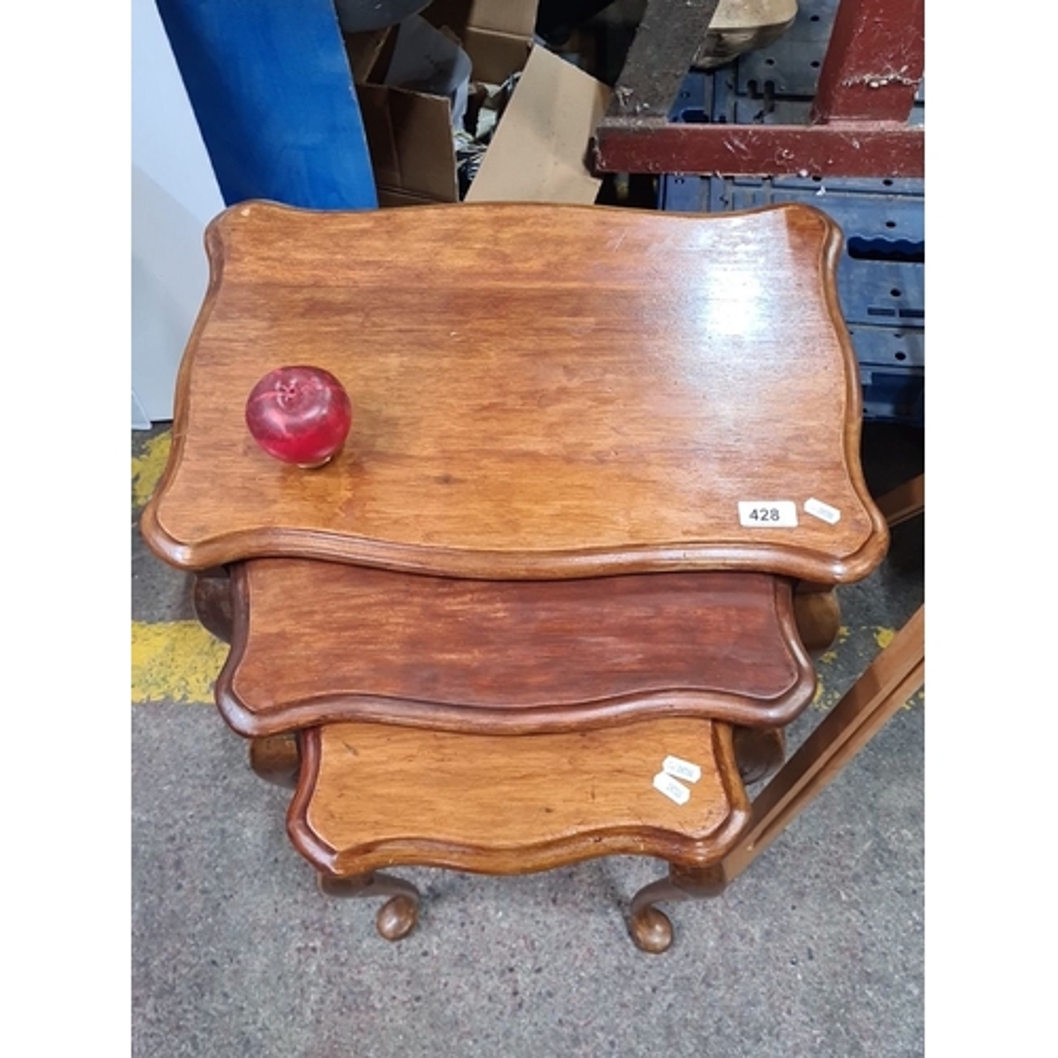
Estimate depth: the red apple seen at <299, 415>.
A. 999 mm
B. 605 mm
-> A
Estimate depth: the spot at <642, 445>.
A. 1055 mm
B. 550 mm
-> A
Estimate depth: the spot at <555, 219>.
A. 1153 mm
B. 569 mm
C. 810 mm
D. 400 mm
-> A
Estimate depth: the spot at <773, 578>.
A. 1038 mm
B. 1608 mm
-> A
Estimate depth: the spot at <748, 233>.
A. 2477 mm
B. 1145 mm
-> B
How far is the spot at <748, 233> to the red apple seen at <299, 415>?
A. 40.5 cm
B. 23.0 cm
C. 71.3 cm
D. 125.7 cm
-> A
